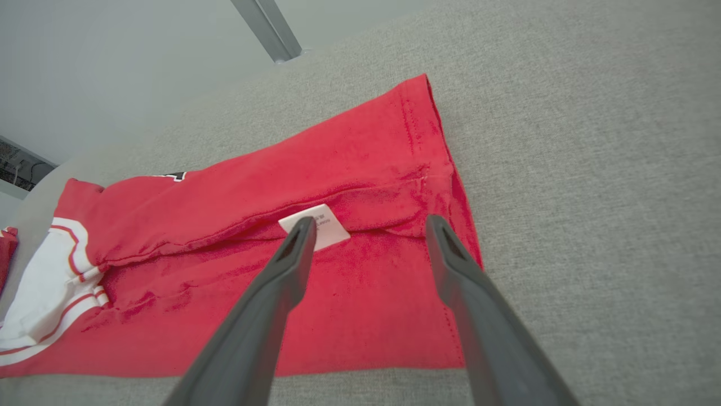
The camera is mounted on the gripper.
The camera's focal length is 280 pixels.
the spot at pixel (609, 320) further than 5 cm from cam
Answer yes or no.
yes

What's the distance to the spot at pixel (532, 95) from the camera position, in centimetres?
Maybe 18.1 cm.

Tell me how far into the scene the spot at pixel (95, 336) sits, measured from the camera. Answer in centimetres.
Its depth is about 19.8 cm.

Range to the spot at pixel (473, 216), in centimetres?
15.4 cm.

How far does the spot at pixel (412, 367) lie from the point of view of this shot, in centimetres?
Looks like 12.9 cm.

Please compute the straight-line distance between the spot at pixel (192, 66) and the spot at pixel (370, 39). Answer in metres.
Roughly 0.555 m in a straight line.

